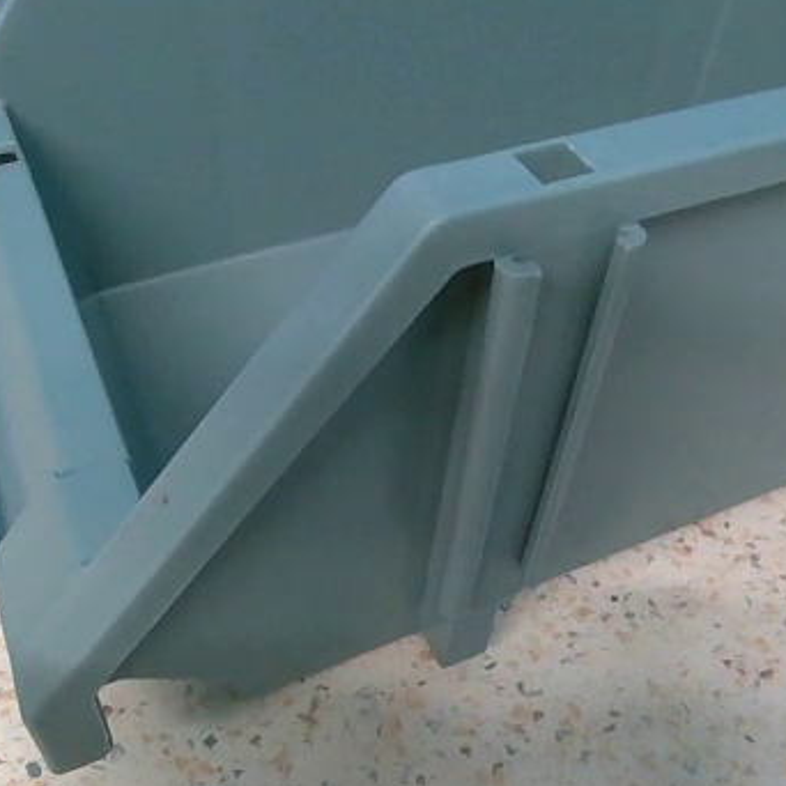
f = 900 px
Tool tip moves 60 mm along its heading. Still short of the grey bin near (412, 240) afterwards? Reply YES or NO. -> NO
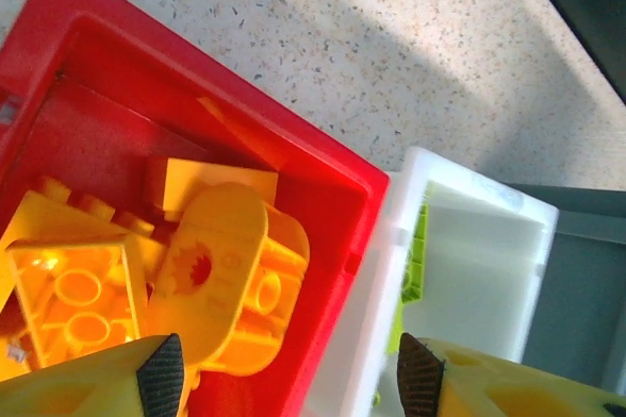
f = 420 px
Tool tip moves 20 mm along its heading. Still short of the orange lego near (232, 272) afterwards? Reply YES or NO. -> YES
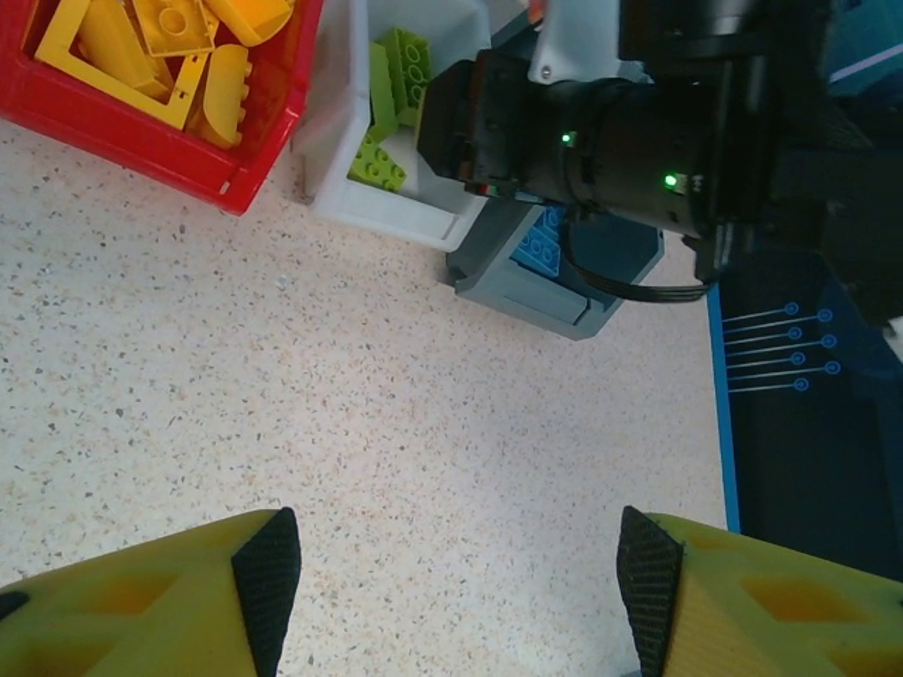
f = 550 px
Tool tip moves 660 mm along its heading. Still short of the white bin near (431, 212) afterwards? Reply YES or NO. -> NO
